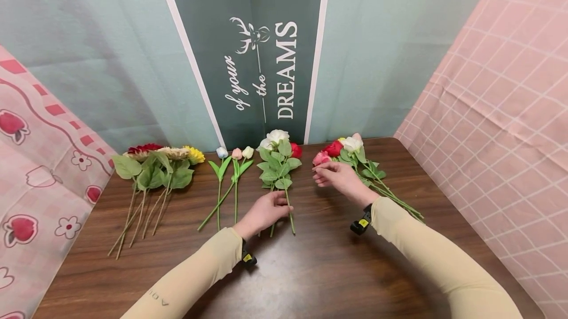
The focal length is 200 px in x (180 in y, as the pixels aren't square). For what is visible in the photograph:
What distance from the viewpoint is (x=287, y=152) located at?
0.636m

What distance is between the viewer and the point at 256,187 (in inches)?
24.47

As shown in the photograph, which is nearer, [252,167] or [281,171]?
[281,171]

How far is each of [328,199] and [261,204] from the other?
22.7cm

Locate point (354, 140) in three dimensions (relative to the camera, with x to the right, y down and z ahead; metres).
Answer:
(0.248, -0.070, 0.678)

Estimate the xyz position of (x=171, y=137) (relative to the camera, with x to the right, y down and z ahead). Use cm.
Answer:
(-34.5, -8.0, 65.4)

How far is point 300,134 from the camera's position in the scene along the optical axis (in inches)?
28.63

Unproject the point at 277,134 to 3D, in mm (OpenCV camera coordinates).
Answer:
(-7, -88, 644)

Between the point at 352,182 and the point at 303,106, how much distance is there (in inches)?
12.24

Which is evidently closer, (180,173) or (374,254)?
(374,254)

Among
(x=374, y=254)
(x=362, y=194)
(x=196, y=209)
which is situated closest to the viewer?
(x=362, y=194)

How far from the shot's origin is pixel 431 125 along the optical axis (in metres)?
0.618

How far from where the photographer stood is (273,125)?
0.678 meters

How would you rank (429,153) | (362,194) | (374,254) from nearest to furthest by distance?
(362,194)
(374,254)
(429,153)

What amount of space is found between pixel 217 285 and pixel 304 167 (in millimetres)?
431

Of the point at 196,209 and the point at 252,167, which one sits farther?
the point at 252,167

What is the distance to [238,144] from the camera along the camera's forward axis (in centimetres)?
71.9

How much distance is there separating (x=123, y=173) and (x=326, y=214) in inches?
23.98

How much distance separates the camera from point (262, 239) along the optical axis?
511mm

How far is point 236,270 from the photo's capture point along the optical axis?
17.56 inches

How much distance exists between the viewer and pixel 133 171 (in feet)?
2.041

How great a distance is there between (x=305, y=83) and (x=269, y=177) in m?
0.308

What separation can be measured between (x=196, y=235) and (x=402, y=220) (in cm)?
47.0
